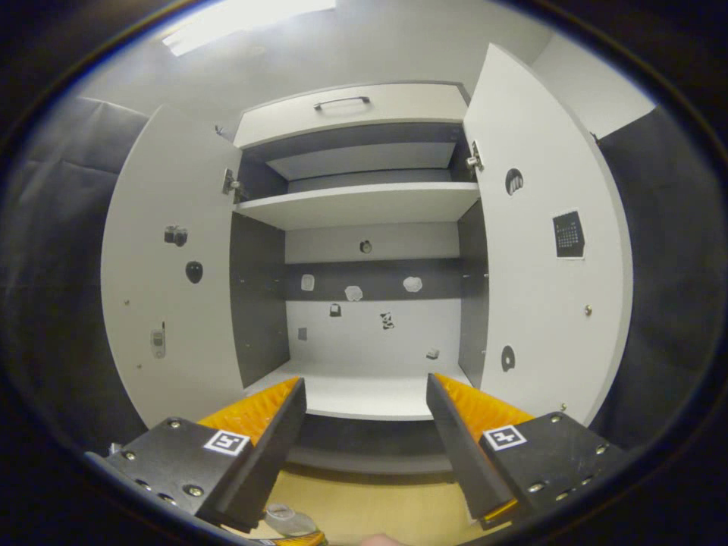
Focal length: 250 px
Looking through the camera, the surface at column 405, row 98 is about 37.1 centimetres away.
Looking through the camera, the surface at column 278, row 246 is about 67.1 centimetres away.
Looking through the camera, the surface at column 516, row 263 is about 25.5 centimetres away.
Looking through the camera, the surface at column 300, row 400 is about 12.7 centimetres away.
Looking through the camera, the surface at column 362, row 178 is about 66.6 centimetres away.
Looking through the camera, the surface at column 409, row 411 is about 39.5 centimetres away.
